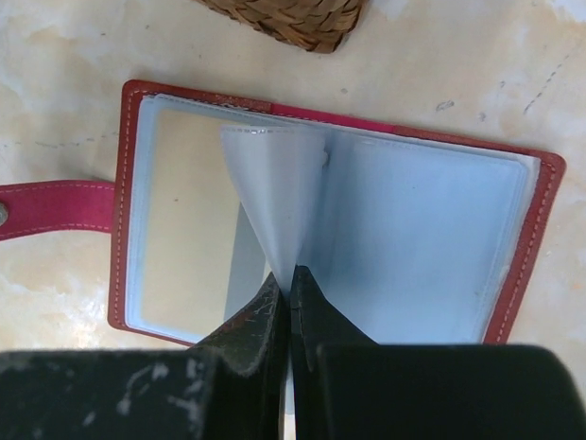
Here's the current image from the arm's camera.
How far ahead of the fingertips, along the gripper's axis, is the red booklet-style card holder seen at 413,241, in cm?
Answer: 0.9 cm
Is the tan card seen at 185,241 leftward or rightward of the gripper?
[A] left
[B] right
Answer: [A]
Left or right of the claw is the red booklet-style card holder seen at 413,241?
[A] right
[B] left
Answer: [A]
